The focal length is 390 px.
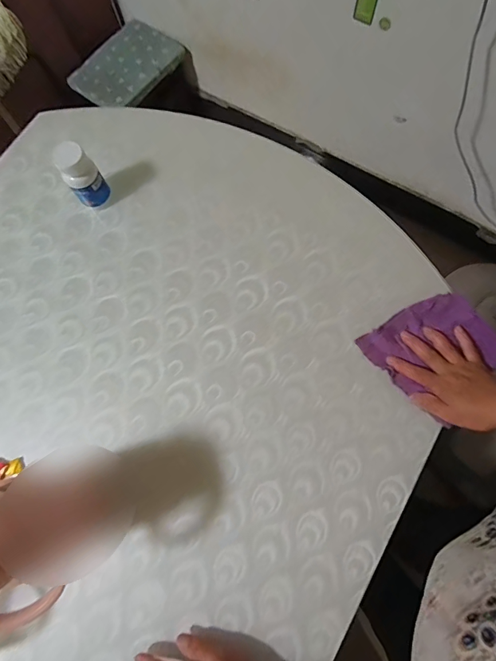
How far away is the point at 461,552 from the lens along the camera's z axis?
1.115 feet

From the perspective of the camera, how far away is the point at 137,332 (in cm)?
59.0

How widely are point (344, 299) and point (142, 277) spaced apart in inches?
12.52

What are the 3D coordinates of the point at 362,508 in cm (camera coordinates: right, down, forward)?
(15.3, 23.7, 51.5)

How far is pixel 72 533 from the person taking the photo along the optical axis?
1.378 ft

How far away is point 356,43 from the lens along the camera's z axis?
1018 millimetres

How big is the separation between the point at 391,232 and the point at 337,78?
2.575 ft

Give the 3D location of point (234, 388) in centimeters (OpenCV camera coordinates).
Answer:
(-2.0, 8.5, 56.3)

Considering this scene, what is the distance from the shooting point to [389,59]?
1.002m

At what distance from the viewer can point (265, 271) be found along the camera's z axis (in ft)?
1.982

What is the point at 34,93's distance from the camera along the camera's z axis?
1.267 meters

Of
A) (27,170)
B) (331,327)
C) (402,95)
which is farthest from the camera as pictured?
(402,95)

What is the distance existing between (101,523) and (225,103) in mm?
1478

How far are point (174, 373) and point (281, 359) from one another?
15.9 centimetres

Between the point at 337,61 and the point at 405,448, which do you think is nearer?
the point at 405,448

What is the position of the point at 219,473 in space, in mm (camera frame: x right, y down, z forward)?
(-39, 198, 534)

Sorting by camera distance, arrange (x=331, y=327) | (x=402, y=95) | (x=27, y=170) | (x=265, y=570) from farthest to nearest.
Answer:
1. (x=402, y=95)
2. (x=27, y=170)
3. (x=331, y=327)
4. (x=265, y=570)

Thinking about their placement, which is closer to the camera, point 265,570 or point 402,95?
point 265,570

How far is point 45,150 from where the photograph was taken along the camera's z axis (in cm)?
67.2

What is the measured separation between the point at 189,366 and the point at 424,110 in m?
0.984

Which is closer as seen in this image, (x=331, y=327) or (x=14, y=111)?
(x=331, y=327)

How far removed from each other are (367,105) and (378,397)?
0.985m

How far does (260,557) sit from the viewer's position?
505 mm
